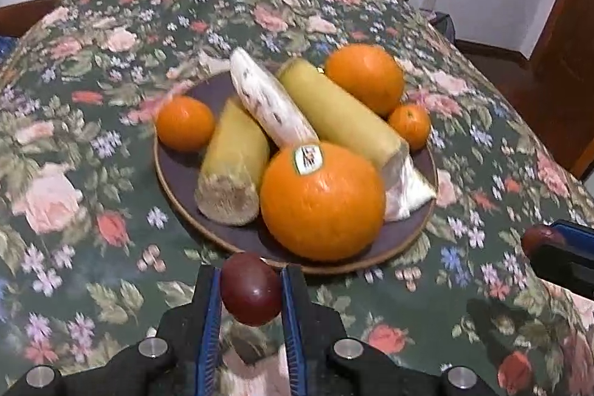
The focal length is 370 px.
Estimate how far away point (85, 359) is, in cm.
14.7
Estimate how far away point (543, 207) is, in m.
0.266
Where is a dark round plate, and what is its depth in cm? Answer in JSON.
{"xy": [176, 167], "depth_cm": 22.7}
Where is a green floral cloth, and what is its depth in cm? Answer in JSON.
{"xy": [17, 236], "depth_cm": 18.0}
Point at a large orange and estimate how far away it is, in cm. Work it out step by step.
Pixel: (321, 194)
Edges: (263, 177), (381, 227)
Span in the image = √((381 − 263)² + (227 − 177)²) = 128 px
True span ≈ 6.4 cm
Distance from the camera = focal length × true span / span in the image = 370 × 6.4 / 128 = 18.5 cm
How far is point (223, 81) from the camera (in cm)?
29.3
